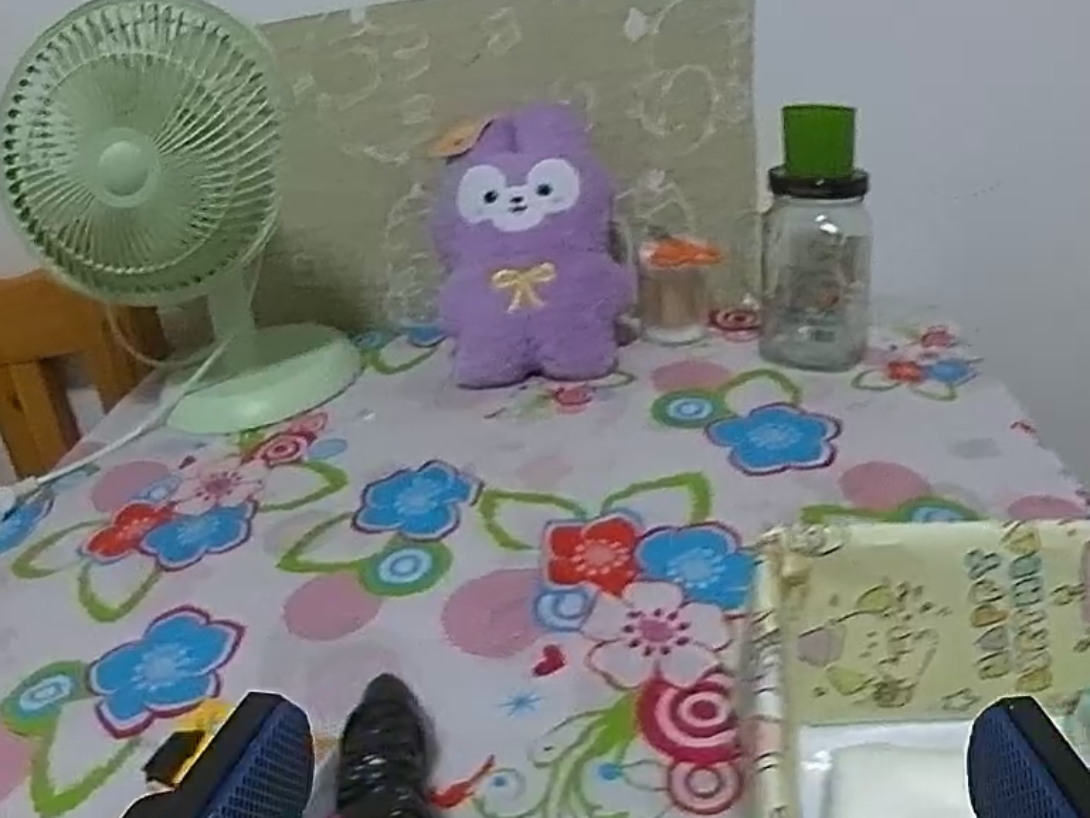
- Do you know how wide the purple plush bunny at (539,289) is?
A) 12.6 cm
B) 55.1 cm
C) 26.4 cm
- A
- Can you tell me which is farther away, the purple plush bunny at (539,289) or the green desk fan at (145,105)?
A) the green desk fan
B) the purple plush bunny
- B
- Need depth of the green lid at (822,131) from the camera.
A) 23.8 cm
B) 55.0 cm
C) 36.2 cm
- B
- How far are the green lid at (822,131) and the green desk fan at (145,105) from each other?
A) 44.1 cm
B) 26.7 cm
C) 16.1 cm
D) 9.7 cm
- A
